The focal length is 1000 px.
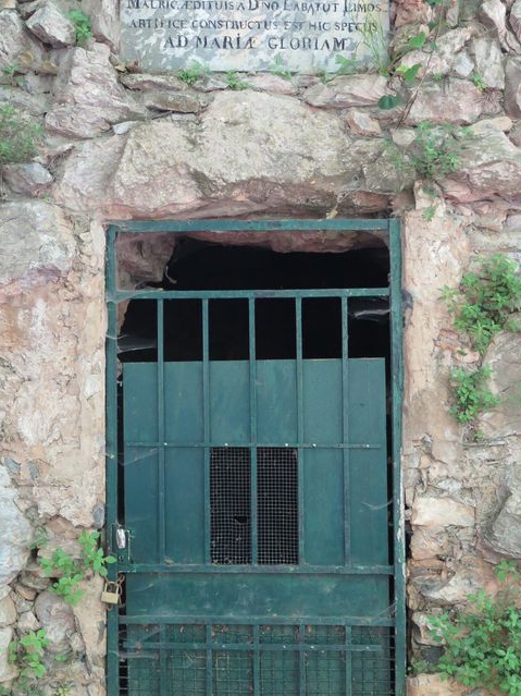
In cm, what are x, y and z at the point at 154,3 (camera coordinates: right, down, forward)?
(-41, -135, 389)

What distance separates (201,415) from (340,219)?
944 millimetres

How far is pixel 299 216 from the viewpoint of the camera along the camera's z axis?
13.1 feet

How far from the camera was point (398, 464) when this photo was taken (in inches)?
151

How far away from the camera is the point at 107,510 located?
3869mm

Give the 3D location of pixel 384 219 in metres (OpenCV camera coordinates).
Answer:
(0.48, -0.50, 3.90)

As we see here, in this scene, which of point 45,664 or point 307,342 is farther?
point 307,342

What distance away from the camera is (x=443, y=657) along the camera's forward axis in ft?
12.3

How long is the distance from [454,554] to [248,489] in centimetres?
82

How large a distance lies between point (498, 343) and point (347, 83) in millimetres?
1157

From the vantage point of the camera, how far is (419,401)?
3.83 metres

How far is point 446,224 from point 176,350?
88.1 inches

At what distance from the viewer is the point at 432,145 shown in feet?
12.4

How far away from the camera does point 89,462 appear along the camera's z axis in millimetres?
3808

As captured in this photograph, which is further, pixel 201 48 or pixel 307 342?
pixel 307 342

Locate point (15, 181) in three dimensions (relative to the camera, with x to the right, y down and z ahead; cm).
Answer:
(-94, -64, 379)

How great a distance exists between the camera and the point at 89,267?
384 centimetres

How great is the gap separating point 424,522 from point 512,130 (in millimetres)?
1539

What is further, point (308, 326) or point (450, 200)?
point (308, 326)

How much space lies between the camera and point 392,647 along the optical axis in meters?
3.86

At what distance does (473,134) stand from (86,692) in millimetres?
2580
